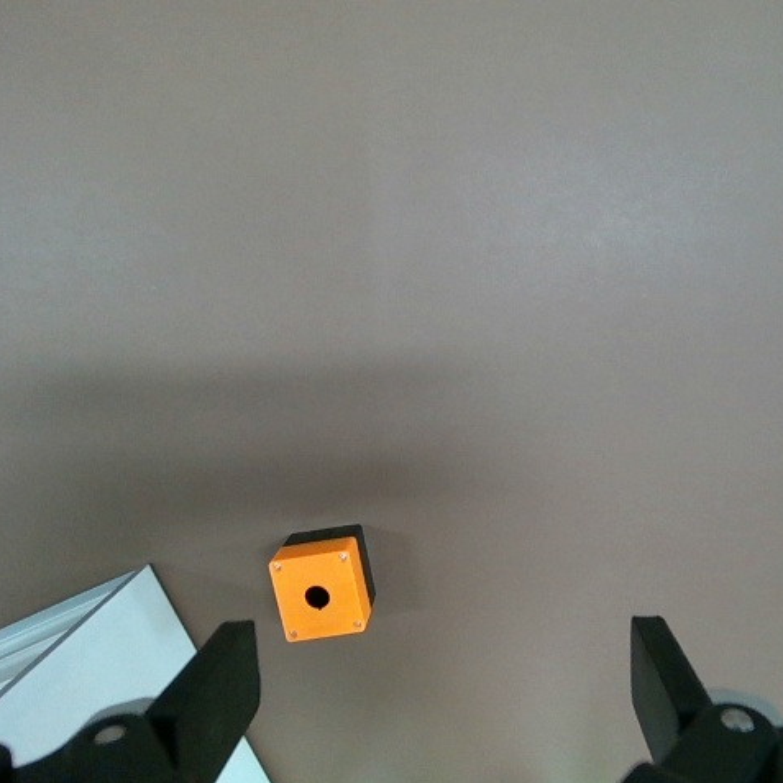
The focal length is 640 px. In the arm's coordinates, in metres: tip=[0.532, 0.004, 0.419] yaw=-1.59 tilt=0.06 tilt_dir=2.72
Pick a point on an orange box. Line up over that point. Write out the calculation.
Orange box: at (320, 570)
Where the gripper would land: (480, 384)
Gap right in the image ≈ -0.140 m
Gap up in the image ≈ -0.155 m
Image right, in the arm's axes = (cos(yaw), sin(yaw)) = (cos(-1.59), sin(-1.59)) = (-0.019, -1.000)
Image up, in the arm's axes = (-sin(yaw), cos(yaw)) = (1.000, -0.019)
Move = gap right · image right + gap up · image up = -0.140 · (-0.019, -1.000) + (-0.155) · (1.000, -0.019) = (-0.152, 0.143) m
New position = tip + move = (0.532, 0.004) + (-0.152, 0.143) = (0.380, 0.147) m
Length of the move = √((-0.152)² + 0.143²) = 0.209 m
Already lined up (within 0.02 m)? 0.209 ≥ 0.02, so no
